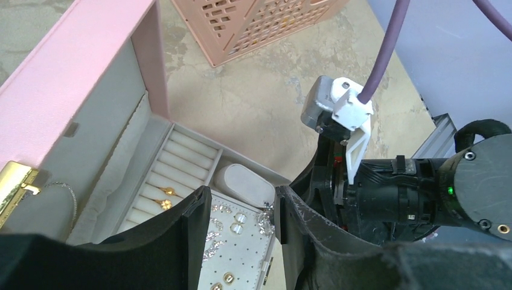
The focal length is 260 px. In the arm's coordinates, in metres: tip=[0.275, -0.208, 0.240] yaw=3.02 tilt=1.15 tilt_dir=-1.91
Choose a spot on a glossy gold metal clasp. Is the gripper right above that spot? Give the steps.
Glossy gold metal clasp: pixel (20, 180)
Where the gripper would land: (178, 207)
Offset right in the picture ≈ -0.094 m
Offset up in the picture ≈ -0.003 m
Picture right, in the arm's axes = (cos(yaw), sin(yaw)) = (cos(3.02), sin(3.02)) = (-0.993, 0.121)
Picture up, in the arm's axes = (-sin(yaw), cos(yaw)) = (-0.121, -0.993)
Move = offset right × picture right + offset up × picture up = -0.094 × (-0.993, 0.121) + (-0.003) × (-0.121, -0.993) = (0.094, -0.008) m
Goal = tip + move = (0.275, -0.208) + (0.094, -0.008) = (0.369, -0.216) m
Distance to move = √(0.094² + (-0.008)²) = 0.094 m
Lined up (within 0.02 m)? 0.094 ≥ 0.02, so no
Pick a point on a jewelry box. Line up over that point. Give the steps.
Jewelry box: pixel (95, 142)
Where the gripper would land: (178, 207)
Offset right in the picture ≈ -0.086 m
Offset up in the picture ≈ 0.035 m
Picture right, in the arm's axes = (cos(yaw), sin(yaw)) = (cos(3.02), sin(3.02)) = (-0.993, 0.121)
Picture up, in the arm's axes = (-sin(yaw), cos(yaw)) = (-0.121, -0.993)
Move = offset right × picture right + offset up × picture up = -0.086 × (-0.993, 0.121) + 0.035 × (-0.121, -0.993) = (0.081, -0.045) m
Goal = tip + move = (0.275, -0.208) + (0.081, -0.045) = (0.356, -0.253) m
Distance to move = √(0.081² + (-0.045)²) = 0.093 m
Lined up before moving (within 0.02 m)? 0.093 ≥ 0.02, so no
